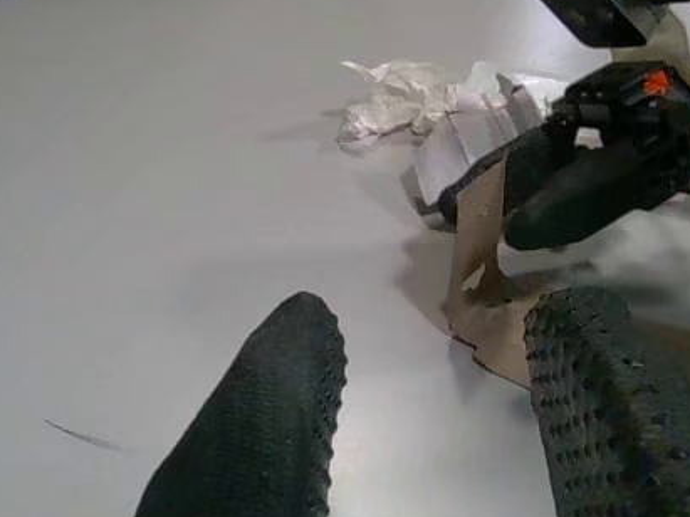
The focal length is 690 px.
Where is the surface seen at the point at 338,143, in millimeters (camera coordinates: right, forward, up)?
(-4, 431, 72)

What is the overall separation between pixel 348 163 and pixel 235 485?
0.359 meters

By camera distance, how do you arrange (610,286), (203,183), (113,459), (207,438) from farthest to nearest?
(203,183) → (610,286) → (113,459) → (207,438)

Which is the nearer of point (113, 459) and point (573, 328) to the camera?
point (573, 328)

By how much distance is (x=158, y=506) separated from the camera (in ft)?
0.205

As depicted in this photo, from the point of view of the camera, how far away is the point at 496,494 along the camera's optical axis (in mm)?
228

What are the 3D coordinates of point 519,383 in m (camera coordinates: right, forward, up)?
(0.070, 0.269, -0.050)

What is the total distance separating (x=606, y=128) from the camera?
286mm

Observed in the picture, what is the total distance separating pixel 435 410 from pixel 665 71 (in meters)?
0.167

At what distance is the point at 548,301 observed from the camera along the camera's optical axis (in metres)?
0.097

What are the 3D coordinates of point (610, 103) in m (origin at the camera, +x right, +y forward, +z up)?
(0.110, 0.279, 0.064)

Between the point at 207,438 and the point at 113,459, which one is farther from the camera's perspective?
the point at 113,459

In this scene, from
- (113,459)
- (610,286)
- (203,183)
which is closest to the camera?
(113,459)

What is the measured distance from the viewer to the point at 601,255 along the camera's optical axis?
0.343 m

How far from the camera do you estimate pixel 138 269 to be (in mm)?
324

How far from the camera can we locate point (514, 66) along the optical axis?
21.24 inches

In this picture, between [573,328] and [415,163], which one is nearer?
[573,328]

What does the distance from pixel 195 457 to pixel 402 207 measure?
0.316 metres

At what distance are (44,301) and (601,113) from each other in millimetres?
256

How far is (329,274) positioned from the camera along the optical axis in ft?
1.062

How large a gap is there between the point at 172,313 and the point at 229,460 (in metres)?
0.244

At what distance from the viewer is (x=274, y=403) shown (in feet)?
0.234

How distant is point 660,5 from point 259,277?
0.205 m
